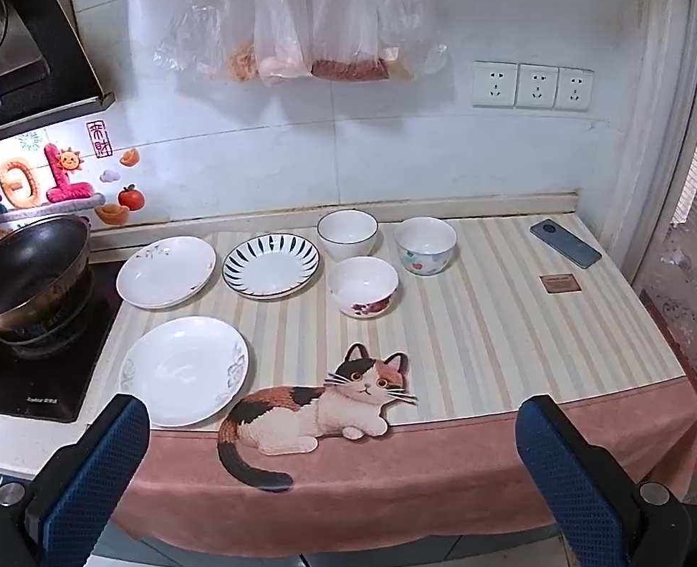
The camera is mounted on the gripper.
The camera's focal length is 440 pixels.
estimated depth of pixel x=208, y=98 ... 0.68 m
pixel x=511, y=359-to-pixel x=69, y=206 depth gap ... 0.18 m
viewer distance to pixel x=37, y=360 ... 0.61 m
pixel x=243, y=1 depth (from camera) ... 0.52 m
